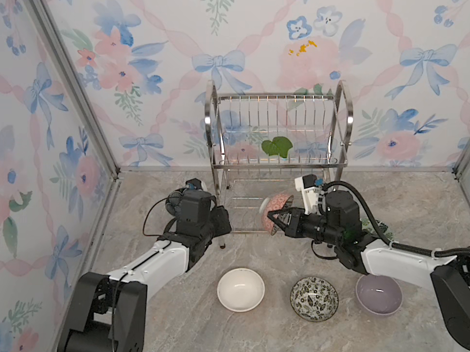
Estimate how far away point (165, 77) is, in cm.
101.4
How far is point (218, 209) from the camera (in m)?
0.847
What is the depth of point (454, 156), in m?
1.241
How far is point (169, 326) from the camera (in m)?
0.891
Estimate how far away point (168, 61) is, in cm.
97.9
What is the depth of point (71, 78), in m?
0.969
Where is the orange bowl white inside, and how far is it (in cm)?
(241, 289), 93.1 cm
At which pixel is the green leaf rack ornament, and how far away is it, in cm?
(279, 144), 90.3 cm
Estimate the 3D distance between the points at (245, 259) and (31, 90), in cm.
66.7
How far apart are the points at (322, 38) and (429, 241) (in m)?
0.641
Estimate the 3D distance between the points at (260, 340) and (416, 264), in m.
0.448
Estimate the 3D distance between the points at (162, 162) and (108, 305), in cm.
80.7
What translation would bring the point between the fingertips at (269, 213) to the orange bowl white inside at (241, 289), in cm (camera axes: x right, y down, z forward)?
-7.2, 19.7, 4.5
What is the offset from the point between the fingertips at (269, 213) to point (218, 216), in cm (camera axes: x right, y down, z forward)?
-11.9, 0.7, -3.3
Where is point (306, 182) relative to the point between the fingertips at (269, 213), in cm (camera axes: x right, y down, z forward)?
8.5, -7.2, -6.0
